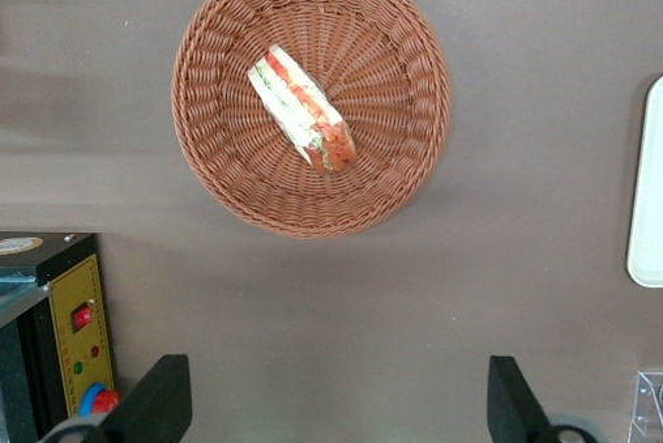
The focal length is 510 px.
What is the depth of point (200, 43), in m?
0.53
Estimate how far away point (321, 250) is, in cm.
63.2
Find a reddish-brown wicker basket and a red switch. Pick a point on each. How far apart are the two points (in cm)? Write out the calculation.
Reddish-brown wicker basket: pixel (353, 30), depth ≈ 55.7 cm
Red switch: pixel (80, 318), depth ≈ 58.3 cm
Difference in the image plane ≈ 45.3 cm
Depth difference = 58.3 − 55.7 = 2.6 cm
Straight-line distance = √(difference in the image plane² + depth difference²) = √(45.3² + 2.6²) = 45.4 cm
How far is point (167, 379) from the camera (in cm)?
13.3
